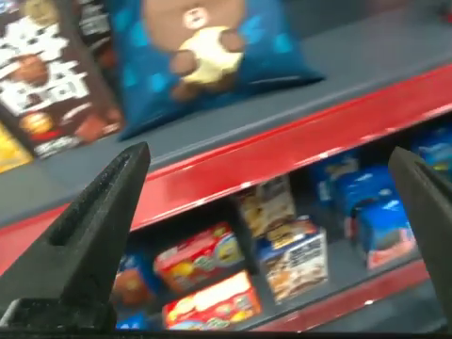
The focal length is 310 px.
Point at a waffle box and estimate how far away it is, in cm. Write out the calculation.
Position in the image: (292, 245)
Endpoints: (263, 268), (325, 244)
Apparent size = √((325 - 263)² + (268 - 244)²) = 66 px
True size ≈ 11.0 cm
Distance from the camera = focal length × true size / apparent size = 310 × 11.0 / 66 = 51.7 cm
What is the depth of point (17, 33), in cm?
23.3
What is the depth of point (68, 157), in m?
0.305
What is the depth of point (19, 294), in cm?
6.6
